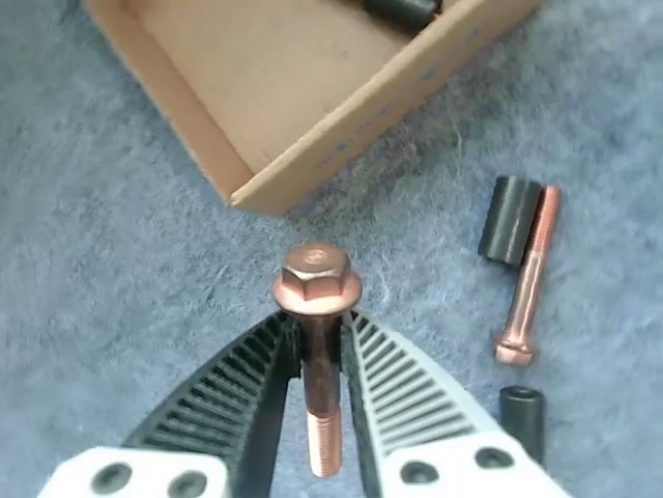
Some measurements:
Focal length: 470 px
Measured from the camera, the closer of pixel [144, 247] and pixel [319, 328] is pixel [319, 328].
Checking pixel [208, 311] against pixel [578, 391], the farther from the camera turns out to be pixel [208, 311].
Between pixel [65, 142] and pixel [280, 384], the lens is nearest to pixel [280, 384].
Pixel [208, 311] lies at a distance from pixel [36, 91] of about 0.163m.
Seen from the camera, pixel [36, 91] lies at a depth of 0.266m.
